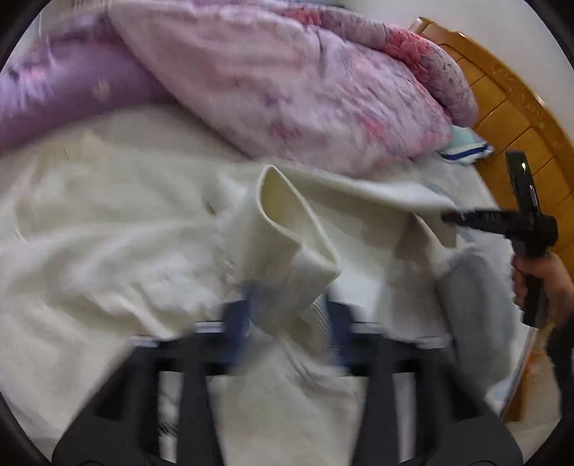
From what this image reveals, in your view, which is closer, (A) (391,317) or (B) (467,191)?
(A) (391,317)

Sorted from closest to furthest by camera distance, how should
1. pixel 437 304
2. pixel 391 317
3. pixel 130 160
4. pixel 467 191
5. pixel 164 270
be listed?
pixel 164 270, pixel 130 160, pixel 391 317, pixel 437 304, pixel 467 191

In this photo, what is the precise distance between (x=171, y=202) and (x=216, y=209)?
0.154 feet

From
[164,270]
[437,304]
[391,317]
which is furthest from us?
[437,304]

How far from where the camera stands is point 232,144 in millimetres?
262

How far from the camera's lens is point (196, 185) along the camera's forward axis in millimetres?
214

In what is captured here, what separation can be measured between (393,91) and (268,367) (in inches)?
17.79

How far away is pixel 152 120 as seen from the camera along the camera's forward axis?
0.766 ft

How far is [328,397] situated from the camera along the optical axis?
0.507 feet

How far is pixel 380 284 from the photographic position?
0.810ft

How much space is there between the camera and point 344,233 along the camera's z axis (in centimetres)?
26.2

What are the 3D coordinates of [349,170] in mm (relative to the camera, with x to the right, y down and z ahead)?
(91, -87, 297)

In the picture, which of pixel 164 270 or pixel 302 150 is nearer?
pixel 164 270

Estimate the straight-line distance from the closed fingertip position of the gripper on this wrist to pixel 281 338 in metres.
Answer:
0.061

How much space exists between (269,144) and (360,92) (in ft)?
0.592

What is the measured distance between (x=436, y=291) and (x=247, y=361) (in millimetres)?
292

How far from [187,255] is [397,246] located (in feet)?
0.889

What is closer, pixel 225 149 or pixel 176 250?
pixel 176 250

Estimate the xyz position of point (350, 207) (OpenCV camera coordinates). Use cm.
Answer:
(8.2, -3.1, 27.2)

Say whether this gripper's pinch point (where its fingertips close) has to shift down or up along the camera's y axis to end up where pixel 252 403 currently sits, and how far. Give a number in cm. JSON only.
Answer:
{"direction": "down", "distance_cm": 10.4}

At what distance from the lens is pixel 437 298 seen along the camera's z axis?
0.270m

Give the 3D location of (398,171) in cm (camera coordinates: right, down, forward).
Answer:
(21.7, -11.6, 37.7)

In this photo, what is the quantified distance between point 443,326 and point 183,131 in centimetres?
46.3

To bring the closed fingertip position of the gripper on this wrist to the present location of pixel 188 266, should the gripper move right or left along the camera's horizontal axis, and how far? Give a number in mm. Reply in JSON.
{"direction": "left", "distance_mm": 84}

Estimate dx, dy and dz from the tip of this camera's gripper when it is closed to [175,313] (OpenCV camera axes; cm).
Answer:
(-8.9, 3.1, 2.2)

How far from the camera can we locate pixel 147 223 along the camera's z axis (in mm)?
176

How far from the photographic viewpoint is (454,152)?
59.8cm
